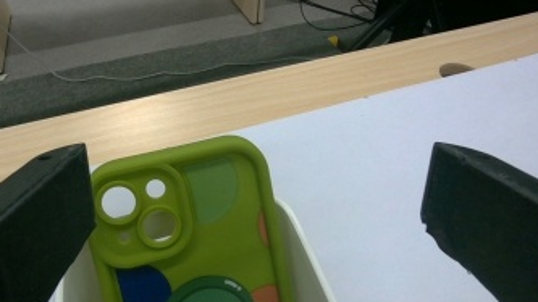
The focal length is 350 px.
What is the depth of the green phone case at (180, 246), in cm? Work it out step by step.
Real span: about 7.5 cm
Opposite edges: (93, 264), (275, 227)
Span in pixels = sqrt((275 - 93)^2 + (264 - 227)^2) = 186 px
Distance from the camera = focal length * real span / span in pixels = 350 * 7.5 / 186 = 14.1 cm
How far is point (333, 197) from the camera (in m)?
0.281
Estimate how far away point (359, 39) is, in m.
1.400
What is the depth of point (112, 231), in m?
0.138
